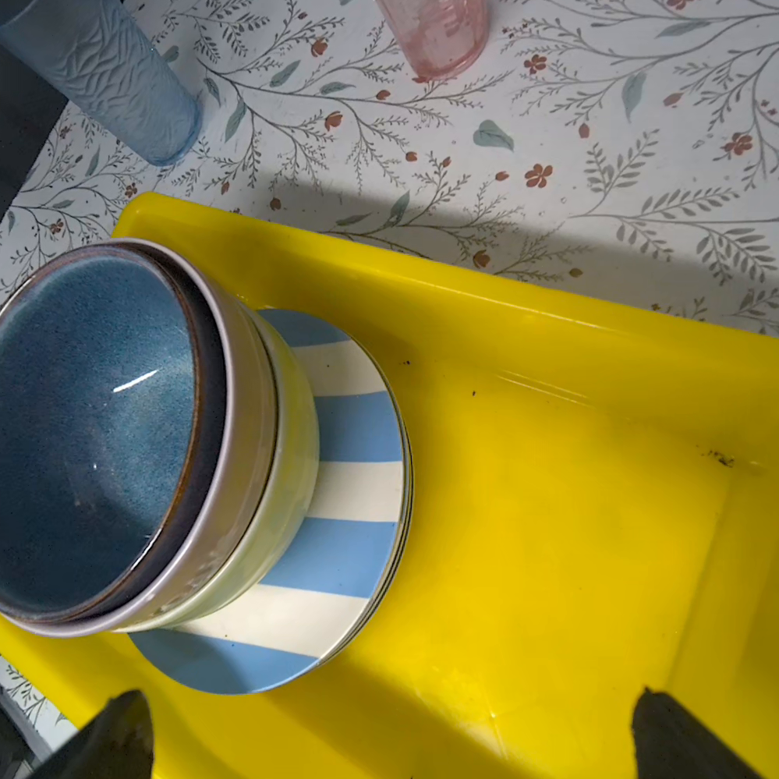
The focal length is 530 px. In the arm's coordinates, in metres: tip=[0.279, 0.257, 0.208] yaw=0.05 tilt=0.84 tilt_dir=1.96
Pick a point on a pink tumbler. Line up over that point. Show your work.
Pink tumbler: pixel (431, 0)
Where the gripper would land: (523, 645)
Gap right in the picture ~ -0.020 m
Gap up in the picture ~ 0.344 m
Picture right, in the arm's axes = (cos(yaw), sin(yaw)) = (cos(0.05), sin(0.05)) = (0.999, 0.050)
Picture up, in the arm's axes = (-sin(yaw), cos(yaw)) = (-0.050, 0.999)
Move = gap right * picture right + gap up * picture up = -0.020 * (0.999, 0.050) + 0.344 * (-0.050, 0.999) = (-0.037, 0.343) m
Goal = tip + move = (0.279, 0.257) + (-0.037, 0.343) = (0.242, 0.600) m
Distance to move = sqrt((-0.037)**2 + 0.343**2) = 0.345 m
Lined up before the move (within 0.02 m)? 0.345 >= 0.02, so no
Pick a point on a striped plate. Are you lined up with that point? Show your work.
Striped plate: pixel (270, 637)
Where the gripper would land: (523, 645)
Gap right in the picture ~ -0.123 m
Gap up in the picture ~ 0.004 m
Picture right, in the arm's axes = (cos(yaw), sin(yaw)) = (cos(0.05), sin(0.05)) = (0.999, 0.050)
Picture up, in the arm's axes = (-sin(yaw), cos(yaw)) = (-0.050, 0.999)
Move = gap right * picture right + gap up * picture up = -0.123 * (0.999, 0.050) + 0.004 * (-0.050, 0.999) = (-0.123, -0.002) m
Goal = tip + move = (0.279, 0.257) + (-0.123, -0.002) = (0.156, 0.255) m
Distance to move = sqrt((-0.123)**2 + (-0.002)**2) = 0.123 m
Lined up (within 0.02 m)? 0.123 >= 0.02, so no
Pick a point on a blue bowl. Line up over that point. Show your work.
Blue bowl: pixel (88, 419)
Where the gripper would land: (523, 645)
Gap right in the picture ~ -0.198 m
Gap up in the picture ~ 0.104 m
Picture right, in the arm's axes = (cos(yaw), sin(yaw)) = (cos(0.05), sin(0.05)) = (0.999, 0.050)
Picture up, in the arm's axes = (-sin(yaw), cos(yaw)) = (-0.050, 0.999)
Move = gap right * picture right + gap up * picture up = -0.198 * (0.999, 0.050) + 0.104 * (-0.050, 0.999) = (-0.203, 0.094) m
Goal = tip + move = (0.279, 0.257) + (-0.203, 0.094) = (0.076, 0.351) m
Distance to move = sqrt((-0.203)**2 + 0.094**2) = 0.224 m
Lined up before the move (within 0.02 m)? 0.224 >= 0.02, so no
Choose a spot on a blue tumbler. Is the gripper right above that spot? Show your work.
Blue tumbler: pixel (56, 16)
Where the gripper would land: (523, 645)
Gap right in the picture ~ -0.251 m
Gap up in the picture ~ 0.357 m
Picture right, in the arm's axes = (cos(yaw), sin(yaw)) = (cos(0.05), sin(0.05)) = (0.999, 0.050)
Picture up, in the arm's axes = (-sin(yaw), cos(yaw)) = (-0.050, 0.999)
Move = gap right * picture right + gap up * picture up = -0.251 * (0.999, 0.050) + 0.357 * (-0.050, 0.999) = (-0.269, 0.344) m
Goal = tip + move = (0.279, 0.257) + (-0.269, 0.344) = (0.010, 0.601) m
Distance to move = sqrt((-0.269)**2 + 0.344**2) = 0.437 m
Lined up (within 0.02 m)? 0.437 >= 0.02, so no
